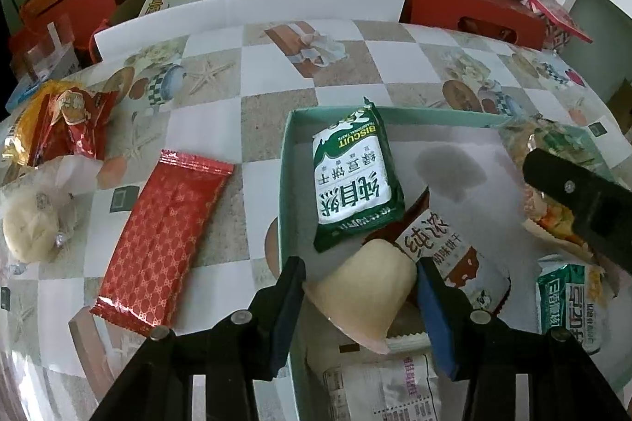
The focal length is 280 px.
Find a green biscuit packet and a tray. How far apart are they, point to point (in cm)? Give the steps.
Green biscuit packet: pixel (354, 179), depth ≈ 14.0 cm
Tray: pixel (285, 198), depth ≈ 14.2 cm
Offset across the image ≈ 3.7 cm
Depth offset = 14.2 - 14.0 = 0.2 cm
Distance = √(offset across the image² + depth offset²) = √(3.7² + 0.2²) = 3.7 cm
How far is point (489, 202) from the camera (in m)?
0.187
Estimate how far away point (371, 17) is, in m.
0.309
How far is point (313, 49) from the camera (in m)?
0.242
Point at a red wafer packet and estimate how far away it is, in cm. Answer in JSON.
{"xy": [163, 239], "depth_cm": 13.1}
